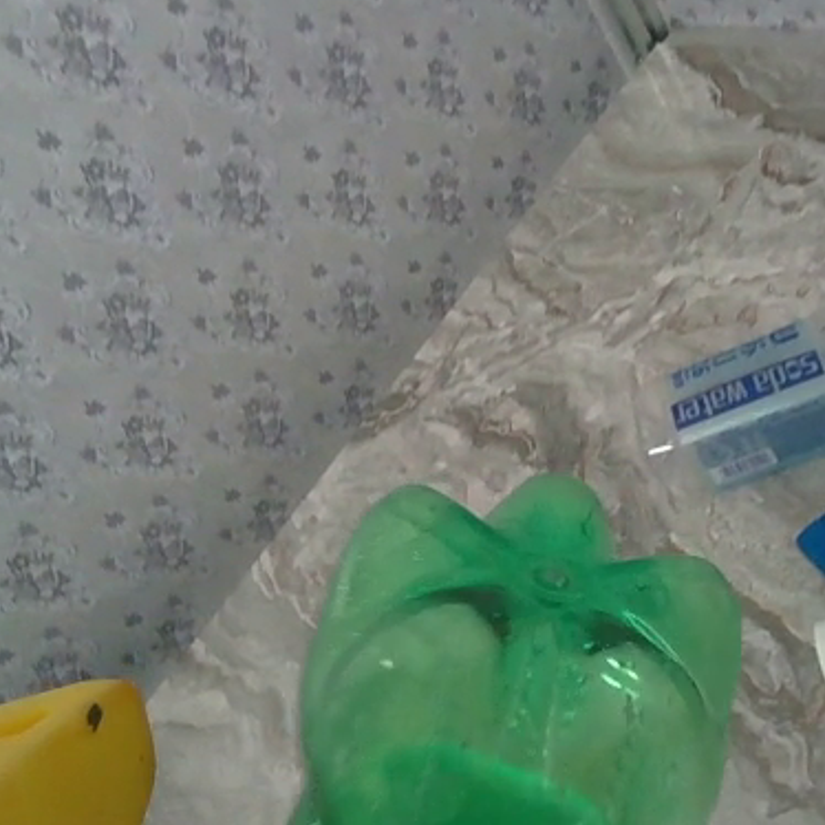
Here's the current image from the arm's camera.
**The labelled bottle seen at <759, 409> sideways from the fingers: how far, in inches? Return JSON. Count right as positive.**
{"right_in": 4.6}

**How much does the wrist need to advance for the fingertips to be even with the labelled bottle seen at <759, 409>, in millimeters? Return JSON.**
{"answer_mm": 298}

